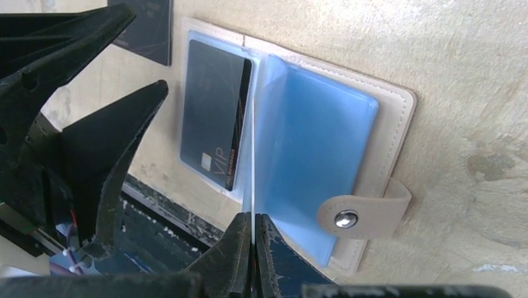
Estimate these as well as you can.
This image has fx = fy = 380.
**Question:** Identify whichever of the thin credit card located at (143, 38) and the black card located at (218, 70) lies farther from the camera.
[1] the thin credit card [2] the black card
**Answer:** [1]

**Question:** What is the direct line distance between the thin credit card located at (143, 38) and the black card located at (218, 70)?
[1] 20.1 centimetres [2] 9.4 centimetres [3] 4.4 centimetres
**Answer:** [2]

